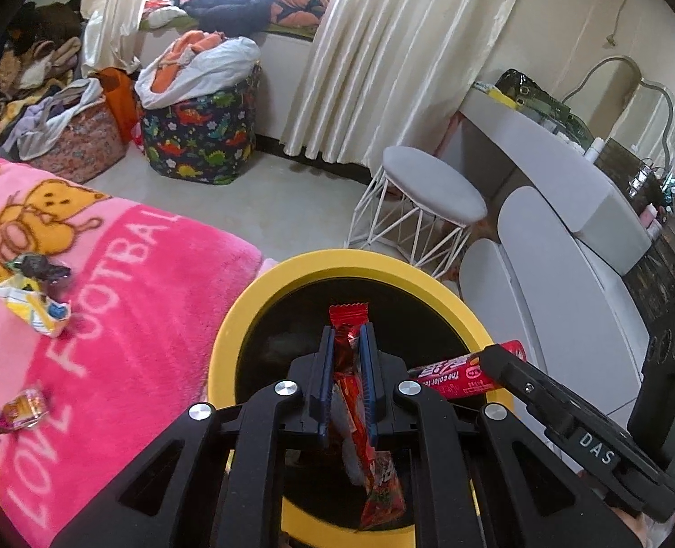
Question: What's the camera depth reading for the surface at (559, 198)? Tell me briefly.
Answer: Depth: 44.2 cm.

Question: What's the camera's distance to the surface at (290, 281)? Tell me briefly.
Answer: The surface at (290, 281) sits about 22.8 cm away.

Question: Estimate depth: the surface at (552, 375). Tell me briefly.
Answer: About 37.1 cm.

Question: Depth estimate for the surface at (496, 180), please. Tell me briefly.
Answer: It's about 122.7 cm away.

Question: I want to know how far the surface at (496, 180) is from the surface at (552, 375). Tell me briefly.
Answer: Estimated: 117.5 cm.

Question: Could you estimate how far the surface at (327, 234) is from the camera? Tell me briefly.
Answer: About 111.9 cm.

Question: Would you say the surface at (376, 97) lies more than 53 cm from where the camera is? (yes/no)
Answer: Yes.

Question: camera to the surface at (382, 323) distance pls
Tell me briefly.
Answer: 30.7 cm.

